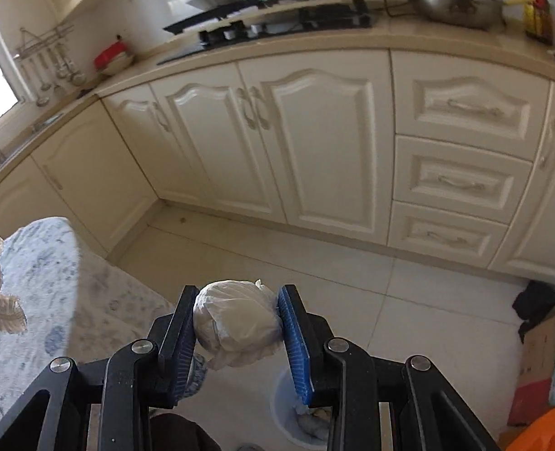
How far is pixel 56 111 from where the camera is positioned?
1.193m

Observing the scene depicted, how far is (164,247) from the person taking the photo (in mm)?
1309

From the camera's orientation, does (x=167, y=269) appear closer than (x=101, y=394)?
No

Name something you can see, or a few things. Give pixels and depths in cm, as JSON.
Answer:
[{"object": "white wad", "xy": [239, 327], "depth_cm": 9.8}]

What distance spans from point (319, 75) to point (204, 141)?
52.9 cm

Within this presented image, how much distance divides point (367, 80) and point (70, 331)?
71.9cm

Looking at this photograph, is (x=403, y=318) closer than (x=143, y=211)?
Yes

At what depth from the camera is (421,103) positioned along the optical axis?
0.548 metres

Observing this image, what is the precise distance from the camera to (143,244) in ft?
4.441

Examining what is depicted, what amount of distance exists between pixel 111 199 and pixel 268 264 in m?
0.829

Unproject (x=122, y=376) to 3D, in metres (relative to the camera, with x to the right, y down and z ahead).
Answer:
(-0.040, 0.041, 0.058)

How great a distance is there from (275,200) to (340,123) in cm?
44.5

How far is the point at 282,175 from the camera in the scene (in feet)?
3.113

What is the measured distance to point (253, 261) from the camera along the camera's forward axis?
114.7 cm

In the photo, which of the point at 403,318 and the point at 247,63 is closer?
the point at 247,63

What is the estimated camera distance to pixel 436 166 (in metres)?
0.651

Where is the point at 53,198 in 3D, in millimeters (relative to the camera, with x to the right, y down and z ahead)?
(-956, -115, 924)

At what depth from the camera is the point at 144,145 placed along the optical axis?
45.49 inches
